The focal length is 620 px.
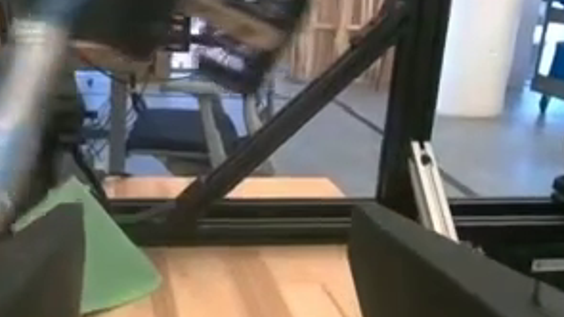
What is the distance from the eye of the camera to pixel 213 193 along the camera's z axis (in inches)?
23.13

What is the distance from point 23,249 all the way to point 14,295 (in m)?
0.014

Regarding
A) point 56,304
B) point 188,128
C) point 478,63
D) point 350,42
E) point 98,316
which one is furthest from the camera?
point 478,63

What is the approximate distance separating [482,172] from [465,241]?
2.948m

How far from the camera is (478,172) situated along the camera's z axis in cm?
349.0

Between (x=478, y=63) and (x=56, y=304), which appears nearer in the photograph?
(x=56, y=304)

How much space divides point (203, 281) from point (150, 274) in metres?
0.049

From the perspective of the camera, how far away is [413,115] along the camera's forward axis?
0.613 metres

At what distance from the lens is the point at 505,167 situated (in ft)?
11.809

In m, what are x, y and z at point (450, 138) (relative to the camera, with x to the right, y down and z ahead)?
(1.001, -0.130, 4.017)

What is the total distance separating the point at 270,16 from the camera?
0.886 ft

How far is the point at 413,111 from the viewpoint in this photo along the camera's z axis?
0.612 meters

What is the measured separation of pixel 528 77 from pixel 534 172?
4.205 ft

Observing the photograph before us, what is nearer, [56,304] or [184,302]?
[56,304]

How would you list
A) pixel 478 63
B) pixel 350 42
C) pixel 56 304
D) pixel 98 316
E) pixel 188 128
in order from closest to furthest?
1. pixel 56 304
2. pixel 98 316
3. pixel 350 42
4. pixel 188 128
5. pixel 478 63

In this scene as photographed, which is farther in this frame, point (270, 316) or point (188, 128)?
point (188, 128)

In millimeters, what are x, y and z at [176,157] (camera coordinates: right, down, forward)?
(-397, -4, 2293)

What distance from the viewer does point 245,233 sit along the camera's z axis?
60.7cm

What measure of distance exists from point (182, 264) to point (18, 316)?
1.641 feet

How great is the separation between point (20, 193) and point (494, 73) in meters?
4.133

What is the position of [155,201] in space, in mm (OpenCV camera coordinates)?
(-132, 45, 634)

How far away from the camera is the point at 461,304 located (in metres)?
0.080

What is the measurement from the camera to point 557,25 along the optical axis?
4.564m
